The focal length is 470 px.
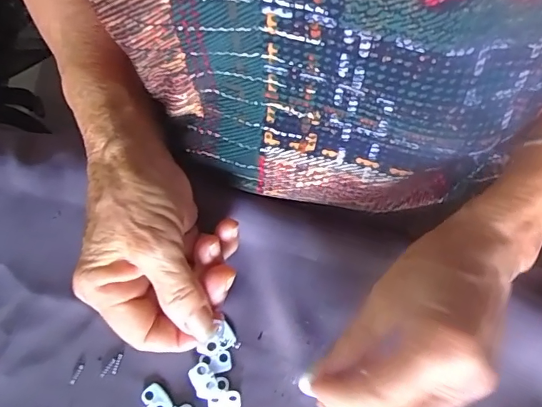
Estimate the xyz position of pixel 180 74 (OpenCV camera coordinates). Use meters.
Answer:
(-0.045, -0.064, 0.236)

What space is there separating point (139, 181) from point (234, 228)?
0.058 meters

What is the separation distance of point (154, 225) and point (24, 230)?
12.6 cm

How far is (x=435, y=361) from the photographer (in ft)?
0.664

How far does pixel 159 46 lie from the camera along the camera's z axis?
0.724 ft

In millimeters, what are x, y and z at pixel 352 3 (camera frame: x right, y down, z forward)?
(31, -75, 179)

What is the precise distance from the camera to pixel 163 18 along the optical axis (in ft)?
0.668

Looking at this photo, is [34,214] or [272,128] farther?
[34,214]

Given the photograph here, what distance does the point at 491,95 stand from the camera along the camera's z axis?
205 mm

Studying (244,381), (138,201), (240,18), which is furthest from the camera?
(244,381)

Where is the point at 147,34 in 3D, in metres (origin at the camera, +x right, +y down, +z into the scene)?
(-0.055, -0.076, 0.214)

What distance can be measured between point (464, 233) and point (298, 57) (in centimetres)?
11.7

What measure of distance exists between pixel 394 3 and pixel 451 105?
0.180 feet

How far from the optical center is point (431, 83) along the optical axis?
19.7 cm

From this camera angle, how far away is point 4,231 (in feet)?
1.007

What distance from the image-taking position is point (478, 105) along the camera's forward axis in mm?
206

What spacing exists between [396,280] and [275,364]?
0.311 feet

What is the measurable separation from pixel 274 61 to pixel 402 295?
12.8cm

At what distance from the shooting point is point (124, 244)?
23.8 centimetres

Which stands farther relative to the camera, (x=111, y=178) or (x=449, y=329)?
(x=111, y=178)

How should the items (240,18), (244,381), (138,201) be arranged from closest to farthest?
(240,18) → (138,201) → (244,381)

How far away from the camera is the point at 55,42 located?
0.284 metres

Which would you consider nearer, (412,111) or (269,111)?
(412,111)
